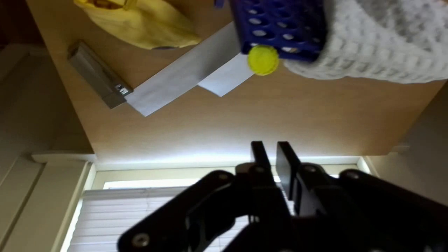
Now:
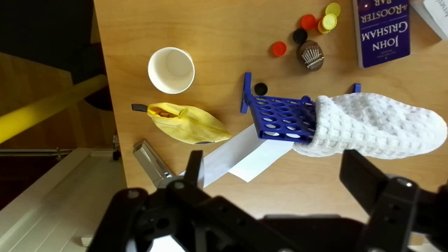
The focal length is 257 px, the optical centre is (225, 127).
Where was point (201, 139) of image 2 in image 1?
[161, 43]
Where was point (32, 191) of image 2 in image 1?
out of view
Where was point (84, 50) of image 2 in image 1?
out of view
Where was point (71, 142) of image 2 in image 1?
[1, 36]
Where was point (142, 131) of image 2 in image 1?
[76, 28]
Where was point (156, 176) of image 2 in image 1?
[106, 90]
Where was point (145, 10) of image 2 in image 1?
out of view
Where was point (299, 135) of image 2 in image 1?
[299, 50]
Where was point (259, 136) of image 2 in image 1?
[243, 50]
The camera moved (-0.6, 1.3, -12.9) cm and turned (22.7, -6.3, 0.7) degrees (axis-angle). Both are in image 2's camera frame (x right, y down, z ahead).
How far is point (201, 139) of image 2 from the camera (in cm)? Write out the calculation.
Same point in image 1: (161, 43)
Lens distortion: small
With the camera's turn undone = (161, 43) rotated by (-22.7, 6.3, -0.7) degrees = (193, 149)
Parallax in y = 149 - 139 = 10 px
Pixels from centre = 149 - 127 = 22 px
Depth = (focal length × move down - pixels from centre × move ahead) / parallax = (257 × 1.3 - 22 × (-12.9)) / 10 = (334.1 - (-283.8)) / 10 = 617.9 / 10 = 61.8 cm
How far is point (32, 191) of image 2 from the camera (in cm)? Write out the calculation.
Same point in image 1: out of view, so can't triangulate
Depth ≈ 110.1 cm
